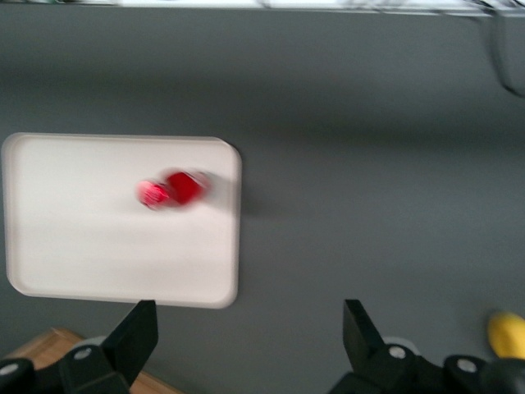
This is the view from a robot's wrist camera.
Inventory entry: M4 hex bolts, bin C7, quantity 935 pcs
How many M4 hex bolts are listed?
The entry lists 935 pcs of M4 hex bolts.
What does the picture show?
A blurry red object sits on a pale rectangular tray on a grey surface, with black gripper parts along the bottom edge and a bit of something yellow at the right.
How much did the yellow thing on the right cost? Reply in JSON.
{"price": null, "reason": "can't tell from the photo"}
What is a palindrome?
A palindrome is a word or phrase that reads the same forwards and backwards.
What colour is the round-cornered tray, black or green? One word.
White
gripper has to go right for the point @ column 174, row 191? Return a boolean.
false
